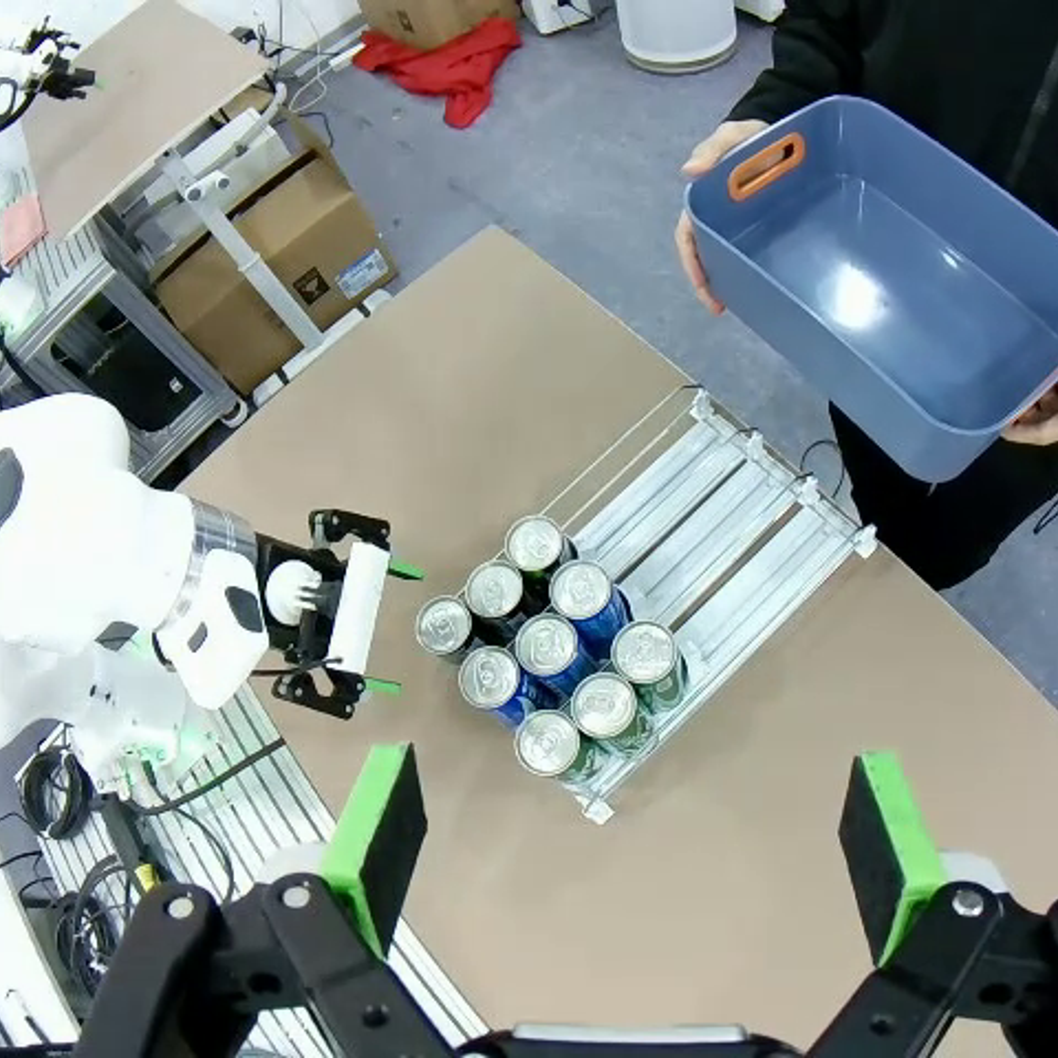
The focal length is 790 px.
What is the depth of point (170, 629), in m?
0.42
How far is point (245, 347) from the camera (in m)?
1.97
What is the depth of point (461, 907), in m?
0.70
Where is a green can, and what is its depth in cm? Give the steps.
Position in the image: (649, 655)
Edges: (629, 683), (677, 648)
Size in pixels = sqrt((677 - 629)**2 + (683 - 648)**2) = 59 px
Physical size ~ 4.6 cm
Depth = focal length * physical size / size in pixels = 790 * 4.6 / 59 = 61.6 cm
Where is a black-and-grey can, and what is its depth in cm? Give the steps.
Position in the image: (549, 748)
Edges: (532, 772), (577, 730)
Size in pixels = sqrt((577 - 532)**2 + (772 - 730)**2) = 62 px
Physical size ~ 4.8 cm
Depth = focal length * physical size / size in pixels = 790 * 4.8 / 62 = 61.2 cm
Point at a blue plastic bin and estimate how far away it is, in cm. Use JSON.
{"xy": [909, 285], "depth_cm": 58.6}
